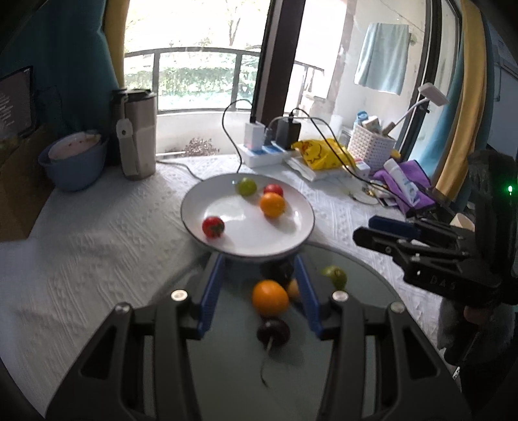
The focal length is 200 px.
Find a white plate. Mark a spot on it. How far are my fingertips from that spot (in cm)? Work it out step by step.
Where the fingertips would meet: at (257, 260), depth ≈ 13.1 cm
White plate: at (246, 240), depth ≈ 24.8 cm
Ahead = object depth - fingertip depth = 24.8 - 13.1 = 11.7 cm
Right of the fingertips ≈ -1.3 cm
Down from the fingertips ≈ 0.4 cm
Straight-line distance = √(ahead² + right² + down²) = √(11.7² + (-1.3)² + 0.4²) = 11.8 cm
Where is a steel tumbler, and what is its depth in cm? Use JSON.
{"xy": [138, 136], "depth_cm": 26.2}
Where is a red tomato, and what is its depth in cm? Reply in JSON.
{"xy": [274, 190], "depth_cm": 29.8}
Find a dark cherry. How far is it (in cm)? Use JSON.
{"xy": [273, 329], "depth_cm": 14.3}
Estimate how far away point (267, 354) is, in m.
0.139
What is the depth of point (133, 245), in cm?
21.2
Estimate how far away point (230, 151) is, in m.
1.721
